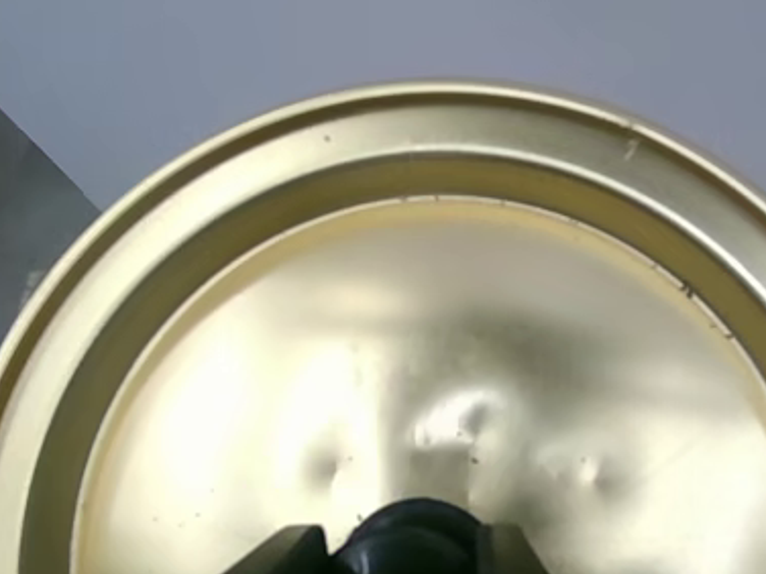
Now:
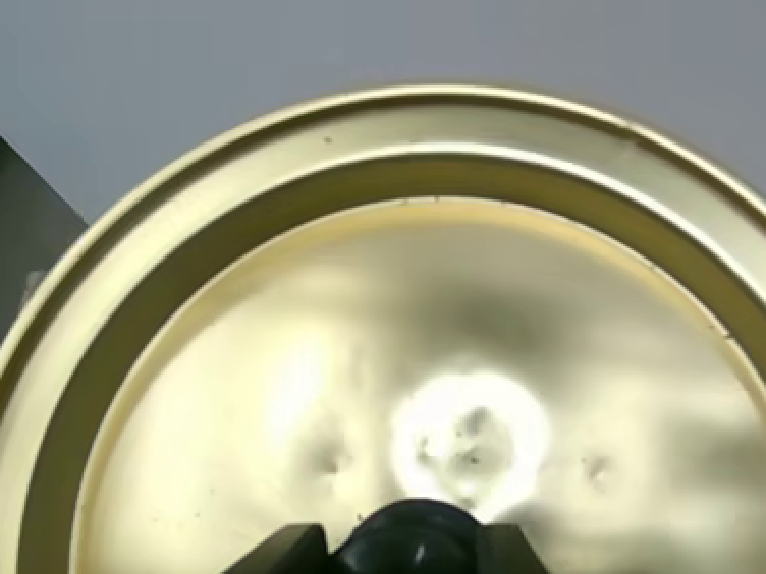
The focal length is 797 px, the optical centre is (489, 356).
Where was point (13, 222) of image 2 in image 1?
out of view
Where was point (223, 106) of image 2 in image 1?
[229, 121]
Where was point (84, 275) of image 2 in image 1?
moved
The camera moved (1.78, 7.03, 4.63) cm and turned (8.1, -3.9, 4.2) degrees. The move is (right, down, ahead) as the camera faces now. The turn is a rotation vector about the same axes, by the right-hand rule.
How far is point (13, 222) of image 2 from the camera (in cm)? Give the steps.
In image 1: out of view, so can't triangulate
Depth ~ 191.5 cm
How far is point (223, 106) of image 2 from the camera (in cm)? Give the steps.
In image 1: (229, 121)
Lens distortion: small
Without the rotation = (229, 121) rotated by (-8.1, 3.9, -4.2) degrees = (283, 259)
Shift in y = 259 - 106 = 153 px
Pixels from centre = 259 - 356 = -97 px
Depth = (focal length * move down - pixels from centre * move ahead) / shift = (797 * 7.03 - (-97) * 4.63) / 153 = (5602.91 - (-449.11)) / 153 = 6052.02 / 153 = 39.6 cm
